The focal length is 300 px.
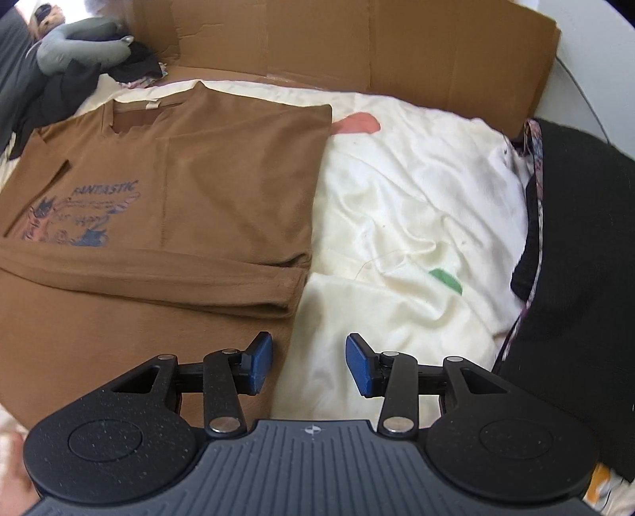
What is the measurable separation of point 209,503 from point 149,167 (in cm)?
32.6

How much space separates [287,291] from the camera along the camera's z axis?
17.9cm

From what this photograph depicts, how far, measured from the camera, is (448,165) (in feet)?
0.906

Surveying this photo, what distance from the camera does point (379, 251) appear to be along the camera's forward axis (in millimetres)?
221

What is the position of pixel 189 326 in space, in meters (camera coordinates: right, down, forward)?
(-0.083, 0.037, 0.178)

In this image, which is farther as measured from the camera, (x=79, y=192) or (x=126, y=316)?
(x=79, y=192)

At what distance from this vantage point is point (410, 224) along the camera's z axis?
0.232 metres

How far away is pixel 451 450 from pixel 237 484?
4.0cm

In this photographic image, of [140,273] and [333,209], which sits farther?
[333,209]

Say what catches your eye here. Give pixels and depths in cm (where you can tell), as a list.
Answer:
- cream bedsheet (417, 206): 24.2 cm
- grey plush toy (79, 44)

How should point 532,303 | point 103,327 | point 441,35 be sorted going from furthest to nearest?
point 441,35
point 103,327
point 532,303

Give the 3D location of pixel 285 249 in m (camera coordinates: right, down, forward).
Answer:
(-0.022, -0.015, 0.210)

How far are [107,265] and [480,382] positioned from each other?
0.260 metres

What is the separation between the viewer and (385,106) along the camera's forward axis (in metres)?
0.344

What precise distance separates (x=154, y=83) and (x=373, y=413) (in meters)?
0.748

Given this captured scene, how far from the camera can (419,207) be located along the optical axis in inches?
9.50

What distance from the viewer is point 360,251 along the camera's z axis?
22.3 cm

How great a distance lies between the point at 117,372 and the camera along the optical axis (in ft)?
0.505
